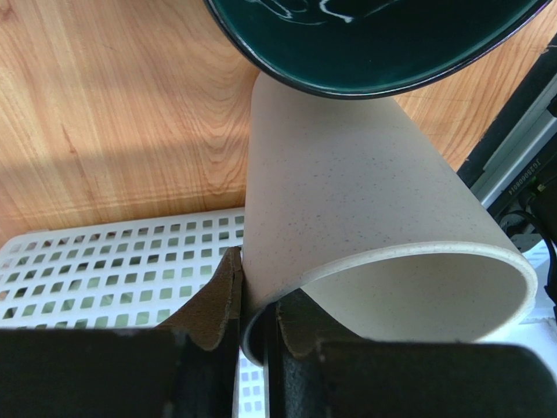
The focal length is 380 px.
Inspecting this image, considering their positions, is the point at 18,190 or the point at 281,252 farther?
the point at 18,190

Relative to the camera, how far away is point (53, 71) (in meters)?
0.171

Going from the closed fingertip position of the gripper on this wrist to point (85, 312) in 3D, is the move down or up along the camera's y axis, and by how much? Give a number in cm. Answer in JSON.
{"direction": "down", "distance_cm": 3.2}

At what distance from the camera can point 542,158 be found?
263 millimetres

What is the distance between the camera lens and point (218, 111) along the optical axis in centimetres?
20.3

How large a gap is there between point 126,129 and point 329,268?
161 millimetres

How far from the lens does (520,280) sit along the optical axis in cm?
10.7

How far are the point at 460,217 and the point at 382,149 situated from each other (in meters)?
0.030

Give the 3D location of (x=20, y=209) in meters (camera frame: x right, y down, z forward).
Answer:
(-0.170, 0.000, 0.237)

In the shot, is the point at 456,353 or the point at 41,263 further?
the point at 41,263

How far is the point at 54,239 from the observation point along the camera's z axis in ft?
0.783

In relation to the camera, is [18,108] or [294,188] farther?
[18,108]

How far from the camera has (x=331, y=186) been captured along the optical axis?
10.3 cm

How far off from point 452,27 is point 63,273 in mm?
220

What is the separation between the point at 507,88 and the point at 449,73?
148mm

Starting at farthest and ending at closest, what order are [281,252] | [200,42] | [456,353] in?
1. [200,42]
2. [281,252]
3. [456,353]

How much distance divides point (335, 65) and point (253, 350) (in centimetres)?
8.3

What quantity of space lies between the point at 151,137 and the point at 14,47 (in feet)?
0.243

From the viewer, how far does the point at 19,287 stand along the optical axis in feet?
0.669

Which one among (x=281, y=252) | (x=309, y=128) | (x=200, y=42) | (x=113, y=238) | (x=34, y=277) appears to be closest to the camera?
(x=281, y=252)

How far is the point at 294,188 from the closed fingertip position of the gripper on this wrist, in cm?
5.0

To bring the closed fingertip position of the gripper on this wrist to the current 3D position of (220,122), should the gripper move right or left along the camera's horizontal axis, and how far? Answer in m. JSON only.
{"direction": "left", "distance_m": 0.023}

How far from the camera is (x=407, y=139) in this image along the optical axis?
0.394ft

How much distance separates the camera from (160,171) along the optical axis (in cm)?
23.0

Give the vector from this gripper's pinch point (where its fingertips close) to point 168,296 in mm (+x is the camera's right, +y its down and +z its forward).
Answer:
(-48, 25, 44)

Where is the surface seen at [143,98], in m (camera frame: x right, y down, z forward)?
(-0.069, -0.057, 0.189)

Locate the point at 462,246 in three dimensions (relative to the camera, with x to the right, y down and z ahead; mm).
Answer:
(41, 8, 86)
